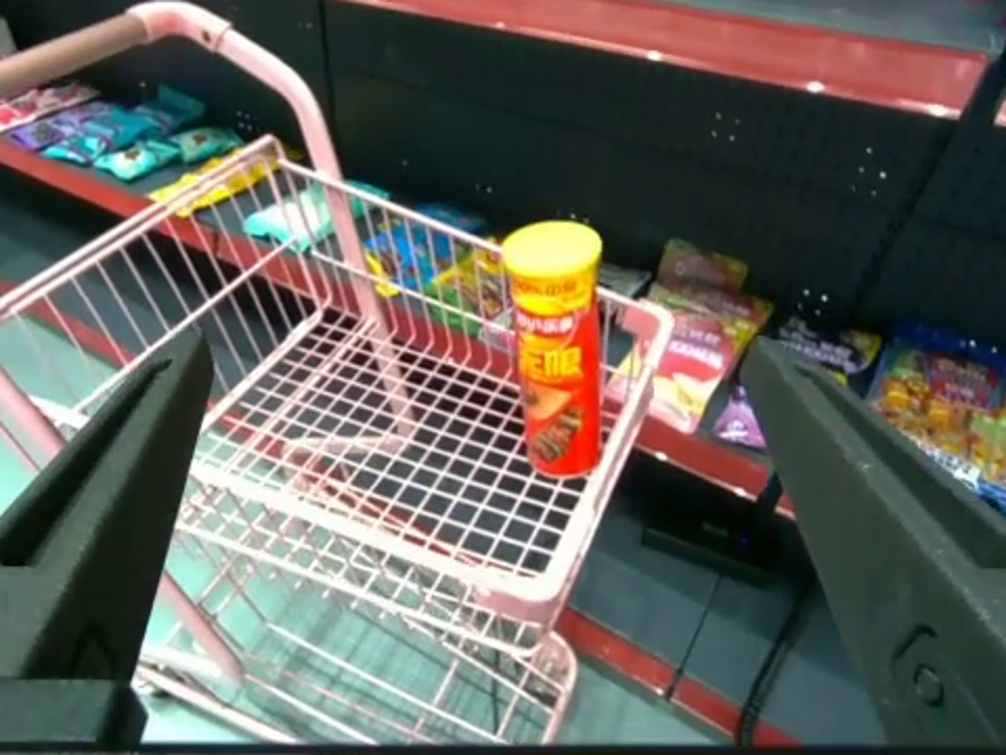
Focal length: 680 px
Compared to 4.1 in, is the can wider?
no
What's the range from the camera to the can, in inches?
19.4 in
